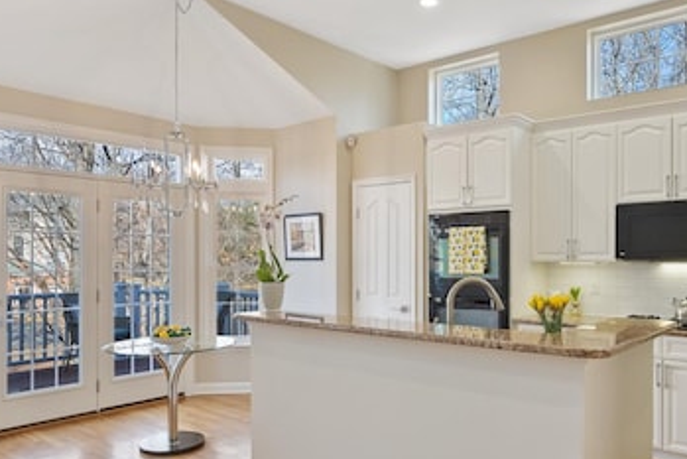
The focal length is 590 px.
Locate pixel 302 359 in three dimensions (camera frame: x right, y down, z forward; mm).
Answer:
(-187, 643, 2983)

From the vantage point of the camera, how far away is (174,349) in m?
4.30

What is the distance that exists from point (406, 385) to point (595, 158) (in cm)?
271

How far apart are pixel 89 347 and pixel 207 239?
1.39 meters

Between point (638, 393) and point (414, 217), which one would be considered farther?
point (414, 217)

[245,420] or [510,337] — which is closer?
[510,337]

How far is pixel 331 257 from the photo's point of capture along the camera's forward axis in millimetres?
5580

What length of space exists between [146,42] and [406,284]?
2.88 m

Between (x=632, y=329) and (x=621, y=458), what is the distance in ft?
1.65

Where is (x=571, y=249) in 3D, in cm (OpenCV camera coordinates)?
(179, 15, 444)

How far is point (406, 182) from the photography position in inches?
206

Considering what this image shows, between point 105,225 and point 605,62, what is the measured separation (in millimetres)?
4531

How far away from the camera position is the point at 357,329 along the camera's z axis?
2.61 m

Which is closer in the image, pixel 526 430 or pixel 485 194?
pixel 526 430

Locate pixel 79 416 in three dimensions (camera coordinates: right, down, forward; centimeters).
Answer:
(-221, 160, 538)

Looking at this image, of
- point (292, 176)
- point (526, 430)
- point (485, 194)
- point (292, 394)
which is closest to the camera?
point (526, 430)

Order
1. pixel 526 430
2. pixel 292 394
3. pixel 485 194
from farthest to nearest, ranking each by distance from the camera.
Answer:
pixel 485 194 > pixel 292 394 > pixel 526 430

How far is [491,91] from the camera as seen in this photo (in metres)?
5.51

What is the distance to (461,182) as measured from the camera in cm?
485

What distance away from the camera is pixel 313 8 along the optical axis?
4.73 meters

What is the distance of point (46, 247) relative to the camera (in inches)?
207

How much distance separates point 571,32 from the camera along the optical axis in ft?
15.9

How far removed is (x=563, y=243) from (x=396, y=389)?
2519 millimetres
